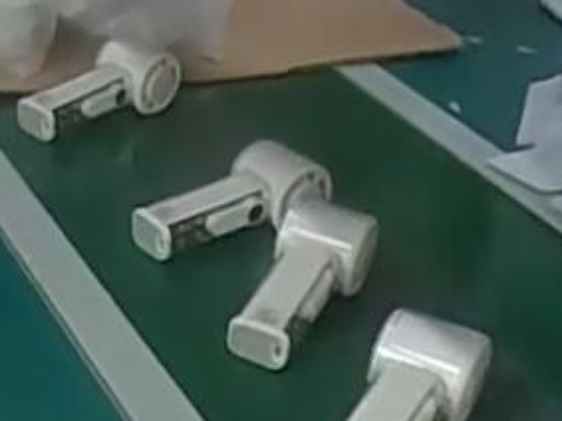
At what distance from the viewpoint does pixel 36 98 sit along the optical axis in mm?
1026

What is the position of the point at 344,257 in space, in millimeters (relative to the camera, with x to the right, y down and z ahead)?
(42, 31, 852)

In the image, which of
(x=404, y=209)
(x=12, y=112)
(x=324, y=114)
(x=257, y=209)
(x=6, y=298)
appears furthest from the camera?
(x=404, y=209)

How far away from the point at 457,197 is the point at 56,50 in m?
0.499

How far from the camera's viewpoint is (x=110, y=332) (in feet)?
3.239

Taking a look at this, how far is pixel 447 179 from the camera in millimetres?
1391

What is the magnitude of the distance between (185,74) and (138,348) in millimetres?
292

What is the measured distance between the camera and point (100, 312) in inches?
38.83

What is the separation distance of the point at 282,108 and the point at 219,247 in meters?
0.371

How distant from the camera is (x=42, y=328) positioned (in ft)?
2.619

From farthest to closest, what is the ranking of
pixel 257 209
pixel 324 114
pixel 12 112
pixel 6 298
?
pixel 324 114
pixel 12 112
pixel 257 209
pixel 6 298

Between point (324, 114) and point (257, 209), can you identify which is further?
point (324, 114)

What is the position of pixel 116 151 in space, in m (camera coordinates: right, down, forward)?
(-0.147, -0.053, 1.107)

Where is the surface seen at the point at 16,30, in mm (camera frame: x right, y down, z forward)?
(-241, -165, 1121)

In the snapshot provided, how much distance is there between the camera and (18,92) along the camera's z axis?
106.6cm

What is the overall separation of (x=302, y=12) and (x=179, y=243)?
704mm

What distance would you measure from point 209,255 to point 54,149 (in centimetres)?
20.1

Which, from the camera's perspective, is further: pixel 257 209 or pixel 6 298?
pixel 257 209

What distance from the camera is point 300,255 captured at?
2.833 ft

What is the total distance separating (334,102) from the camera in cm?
128.6

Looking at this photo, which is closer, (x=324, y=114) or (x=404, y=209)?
(x=324, y=114)

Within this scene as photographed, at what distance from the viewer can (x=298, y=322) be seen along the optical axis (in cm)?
79.7

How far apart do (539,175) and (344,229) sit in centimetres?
31.5
